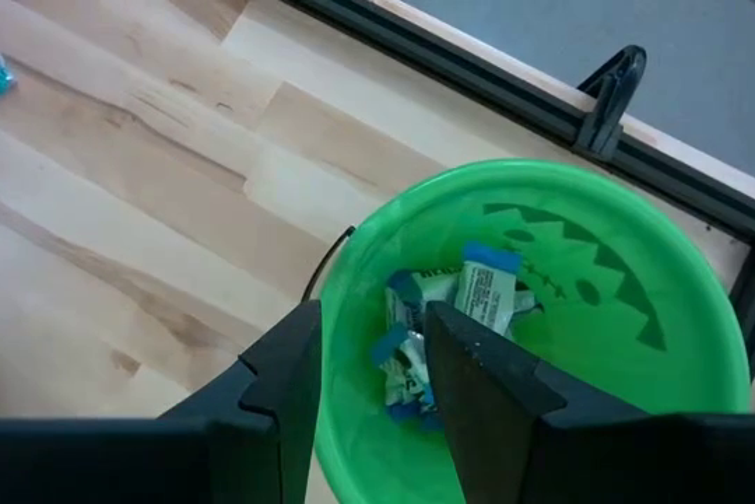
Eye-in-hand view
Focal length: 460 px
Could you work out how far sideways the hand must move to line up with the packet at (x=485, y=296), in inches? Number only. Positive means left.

-2.6

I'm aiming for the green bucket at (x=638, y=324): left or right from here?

right

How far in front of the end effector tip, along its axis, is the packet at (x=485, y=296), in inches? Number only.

4.9

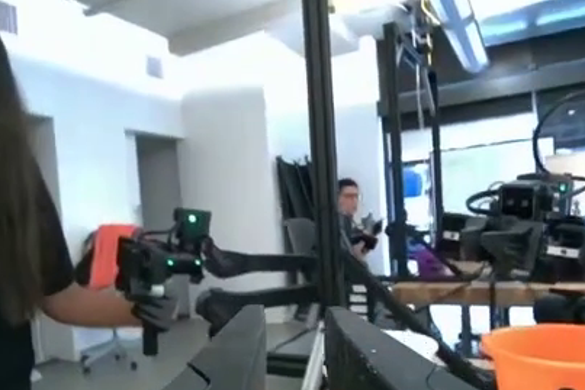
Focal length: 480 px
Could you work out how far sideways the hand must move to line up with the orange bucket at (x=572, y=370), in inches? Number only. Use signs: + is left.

-11.0

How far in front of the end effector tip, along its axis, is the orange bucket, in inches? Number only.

10.9

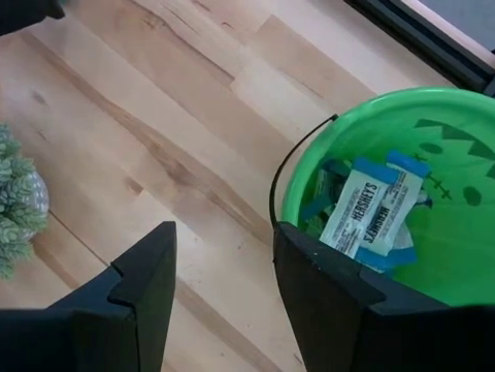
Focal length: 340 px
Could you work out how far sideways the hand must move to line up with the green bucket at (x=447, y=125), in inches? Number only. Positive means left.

-5.8

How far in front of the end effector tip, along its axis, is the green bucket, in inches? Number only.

4.7

